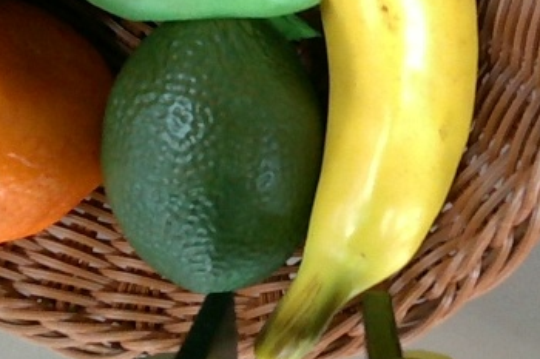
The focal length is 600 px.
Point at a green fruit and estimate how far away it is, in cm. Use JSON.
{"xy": [212, 150], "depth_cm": 14.5}
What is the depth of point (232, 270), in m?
0.16
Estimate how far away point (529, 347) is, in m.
0.27
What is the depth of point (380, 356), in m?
0.13
